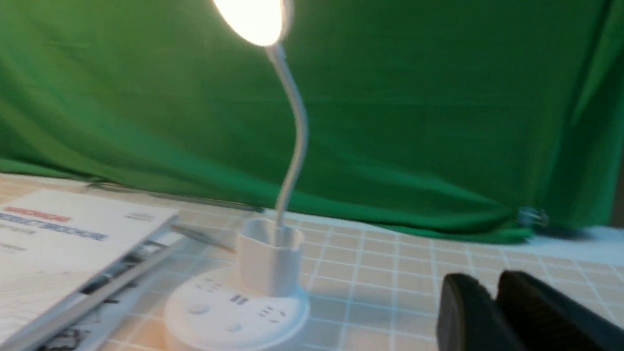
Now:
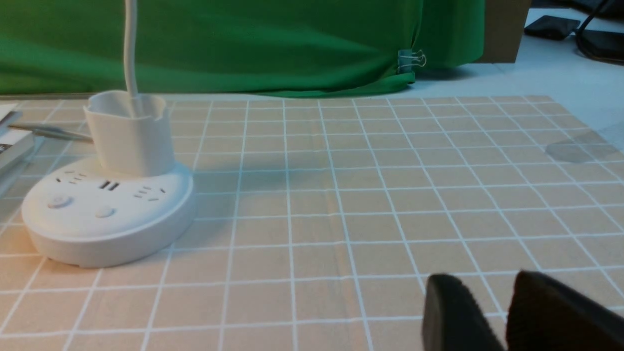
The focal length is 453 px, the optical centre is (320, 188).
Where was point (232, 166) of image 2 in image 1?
[343, 295]
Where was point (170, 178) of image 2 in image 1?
[291, 302]
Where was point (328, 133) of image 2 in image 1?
[437, 277]
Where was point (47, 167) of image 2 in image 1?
[186, 267]
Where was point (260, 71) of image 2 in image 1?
[378, 204]
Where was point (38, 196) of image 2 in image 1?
[181, 297]
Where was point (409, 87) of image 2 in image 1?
[525, 241]
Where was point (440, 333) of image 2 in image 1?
on the gripper
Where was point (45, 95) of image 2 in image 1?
[196, 199]
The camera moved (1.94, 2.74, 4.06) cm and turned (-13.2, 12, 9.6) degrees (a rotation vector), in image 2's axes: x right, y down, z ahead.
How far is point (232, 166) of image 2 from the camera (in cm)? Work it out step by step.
In image 1: (343, 295)
Lens distortion: small
Without the rotation = (343, 295) rotated by (13.2, -12, -9.6) degrees = (257, 192)
Disparity in y = 192 - 166 = 26 px
Pixels from centre = 192 - 188 = 4 px
Depth = (focal length × move down - pixels from centre × move ahead) / disparity = (453 × 2.74 - 4 × 4.06) / 26 = (1241.22 - 16.24) / 26 = 1224.98 / 26 = 47.1 cm
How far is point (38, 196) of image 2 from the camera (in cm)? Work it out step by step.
In image 1: (181, 297)
Lens distortion: small
Without the rotation = (181, 297) rotated by (13.2, -12, -9.6) degrees = (89, 226)
Disparity in x = 89 - 38 = 51 px
Pixels from centre = 89 - 320 = -231 px
Depth = (focal length × move right - pixels from centre × move ahead) / disparity = (453 × 1.94 - (-231) × 4.06) / 51 = (878.82 - (-937.86)) / 51 = 1816.68 / 51 = 35.6 cm
